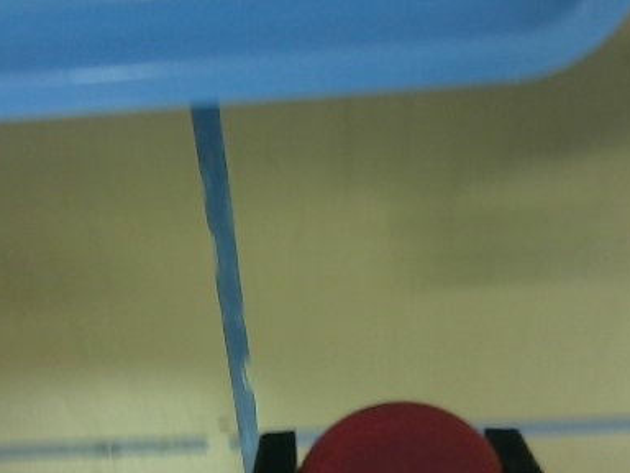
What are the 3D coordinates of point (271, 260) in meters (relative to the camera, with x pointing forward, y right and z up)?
(0.313, -0.018, -0.010)

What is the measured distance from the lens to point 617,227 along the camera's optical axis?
1.001ft

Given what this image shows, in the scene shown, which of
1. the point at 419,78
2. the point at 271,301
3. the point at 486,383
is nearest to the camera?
the point at 419,78

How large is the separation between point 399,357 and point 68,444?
175mm

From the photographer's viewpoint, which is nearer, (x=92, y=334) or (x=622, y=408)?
(x=92, y=334)

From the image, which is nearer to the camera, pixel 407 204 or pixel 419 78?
pixel 419 78

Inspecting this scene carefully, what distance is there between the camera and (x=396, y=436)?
0.135 m

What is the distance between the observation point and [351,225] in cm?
30.2

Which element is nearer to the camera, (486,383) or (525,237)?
(525,237)

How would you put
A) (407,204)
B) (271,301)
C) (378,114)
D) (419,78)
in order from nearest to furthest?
(419,78), (378,114), (407,204), (271,301)

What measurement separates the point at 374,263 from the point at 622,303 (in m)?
0.114

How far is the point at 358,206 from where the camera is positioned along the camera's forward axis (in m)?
0.295

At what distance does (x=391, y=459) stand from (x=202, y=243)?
0.613ft

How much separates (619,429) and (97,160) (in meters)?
0.295

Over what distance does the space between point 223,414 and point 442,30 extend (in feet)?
0.763

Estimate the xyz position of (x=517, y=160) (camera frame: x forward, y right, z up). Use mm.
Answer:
(282, 76, 28)

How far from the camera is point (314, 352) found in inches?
13.84

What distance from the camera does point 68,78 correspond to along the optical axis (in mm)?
223

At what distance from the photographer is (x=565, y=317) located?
34.0 centimetres

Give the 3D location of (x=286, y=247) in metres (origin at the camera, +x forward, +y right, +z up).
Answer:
(0.308, -0.012, -0.004)

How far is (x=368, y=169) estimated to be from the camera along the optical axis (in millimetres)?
284

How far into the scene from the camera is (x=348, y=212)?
0.297 m

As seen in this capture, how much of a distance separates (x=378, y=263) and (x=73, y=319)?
13.4cm
